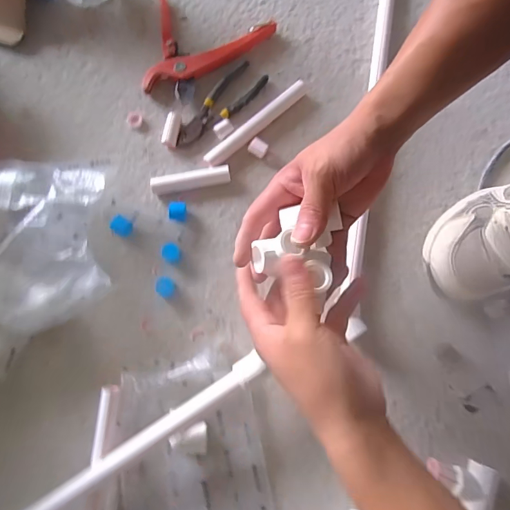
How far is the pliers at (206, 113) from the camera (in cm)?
55.5
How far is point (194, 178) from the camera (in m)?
0.518
